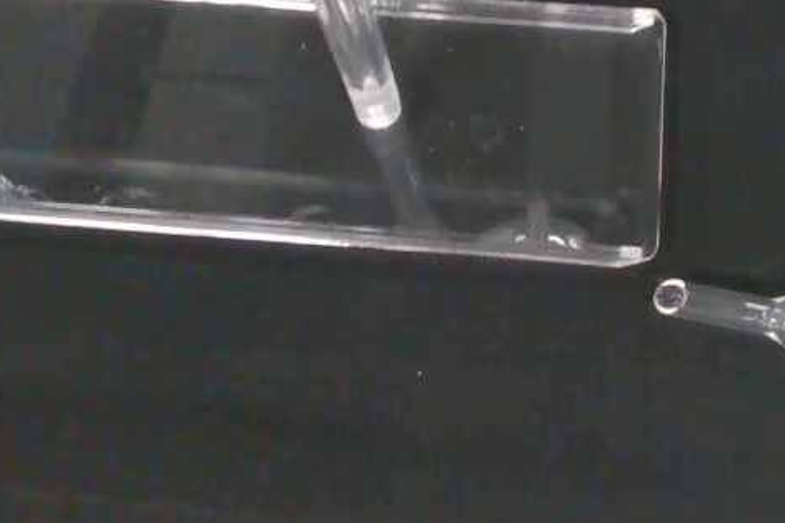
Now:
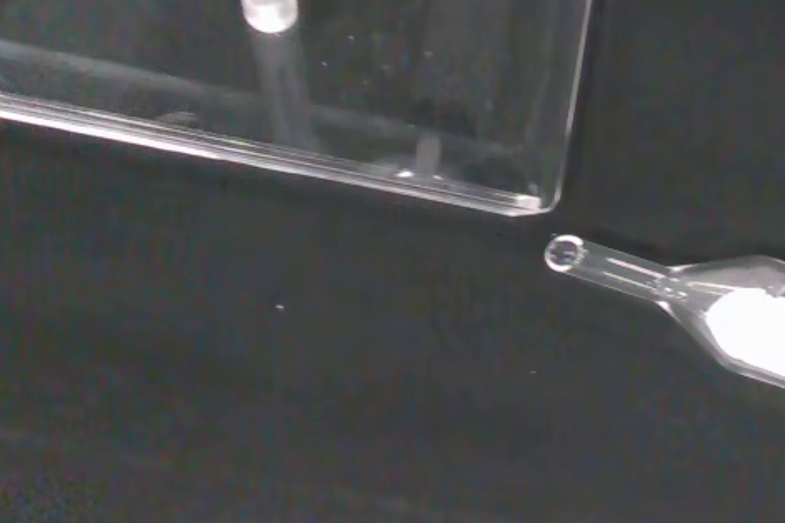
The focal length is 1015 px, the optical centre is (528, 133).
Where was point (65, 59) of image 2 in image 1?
[208, 175]
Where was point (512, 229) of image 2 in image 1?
[620, 278]
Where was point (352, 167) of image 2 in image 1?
[469, 239]
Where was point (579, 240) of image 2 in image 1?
[682, 283]
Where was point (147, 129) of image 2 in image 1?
[285, 226]
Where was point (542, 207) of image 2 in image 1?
[645, 255]
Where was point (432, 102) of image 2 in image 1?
[531, 171]
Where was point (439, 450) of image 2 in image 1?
[578, 493]
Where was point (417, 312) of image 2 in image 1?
[542, 366]
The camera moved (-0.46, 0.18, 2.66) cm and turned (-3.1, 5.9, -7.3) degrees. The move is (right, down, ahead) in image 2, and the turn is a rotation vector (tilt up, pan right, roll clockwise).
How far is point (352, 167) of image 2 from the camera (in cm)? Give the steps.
Match in image 1: (469, 239)
Lens distortion: small
Corrected for the turn = (469, 239) rotated by (3.1, -5.9, 7.3) degrees = (354, 170)
Disparity in y = 170 − 167 = 3 px, too small to triangulate
Depth ≈ 31.1 cm
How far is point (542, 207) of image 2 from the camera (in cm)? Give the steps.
Match in image 1: (645, 255)
Lens distortion: small
Corrected for the turn = (645, 255) rotated by (3.1, -5.9, 7.3) degrees = (527, 206)
Disparity in x = 527 − 542 = -15 px
Pixels from centre = 527 − 528 = -1 px
Depth = (focal length × move right − pixels from centre × move ahead) / disparity = (1015 × (-0.46) − (-1) × 2.66) / (-15) = (-466.9 − (-2.66)) / (-15) = -464.24 / (-15) = 30.9 cm
